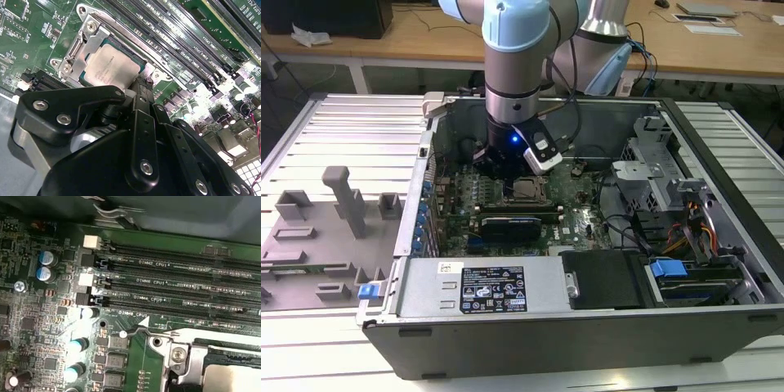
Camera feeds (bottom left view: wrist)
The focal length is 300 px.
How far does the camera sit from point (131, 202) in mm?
145

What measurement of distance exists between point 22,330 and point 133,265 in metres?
0.07

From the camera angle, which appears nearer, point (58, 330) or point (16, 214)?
point (16, 214)

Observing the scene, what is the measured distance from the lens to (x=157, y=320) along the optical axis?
0.555 feet

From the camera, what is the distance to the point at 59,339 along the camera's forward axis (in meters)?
0.17

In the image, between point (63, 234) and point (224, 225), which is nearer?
point (224, 225)

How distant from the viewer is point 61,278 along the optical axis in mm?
175

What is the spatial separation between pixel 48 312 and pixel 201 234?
0.325 ft

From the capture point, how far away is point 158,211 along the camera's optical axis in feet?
0.50

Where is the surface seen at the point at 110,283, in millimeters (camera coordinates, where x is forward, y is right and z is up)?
(169, -11, 6)

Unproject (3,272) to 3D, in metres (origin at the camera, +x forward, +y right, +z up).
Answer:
(0.179, -0.073, 0.012)

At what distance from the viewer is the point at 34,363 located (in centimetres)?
17.6

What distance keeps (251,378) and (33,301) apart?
130 millimetres

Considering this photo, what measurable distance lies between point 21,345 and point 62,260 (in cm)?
5.3

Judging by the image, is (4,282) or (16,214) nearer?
(16,214)

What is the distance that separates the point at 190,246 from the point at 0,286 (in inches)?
4.42

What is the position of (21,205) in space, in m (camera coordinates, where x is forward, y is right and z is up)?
(0.150, -0.053, 0.044)

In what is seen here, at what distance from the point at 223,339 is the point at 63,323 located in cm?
9.2

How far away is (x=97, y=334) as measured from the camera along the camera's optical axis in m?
0.17

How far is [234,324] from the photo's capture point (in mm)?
164

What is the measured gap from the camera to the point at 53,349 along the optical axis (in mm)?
175
